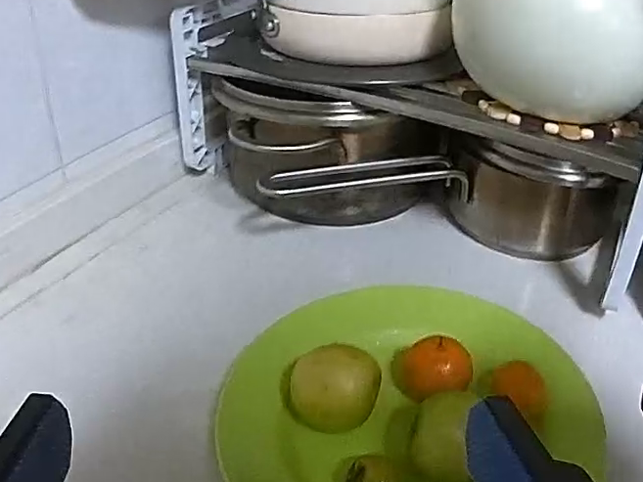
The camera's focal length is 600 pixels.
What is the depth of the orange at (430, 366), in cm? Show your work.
Real size: about 4.4 cm
Edge pixels: (395, 375), (471, 357)
Size in the image = sqrt((471 - 395)^2 + (375 - 357)^2) = 78 px
Distance from the camera = focal length * real size / size in the image = 600 * 4.4 / 78 = 33.8 cm
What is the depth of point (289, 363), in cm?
35.6
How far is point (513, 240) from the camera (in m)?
0.45
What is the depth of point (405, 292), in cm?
39.6
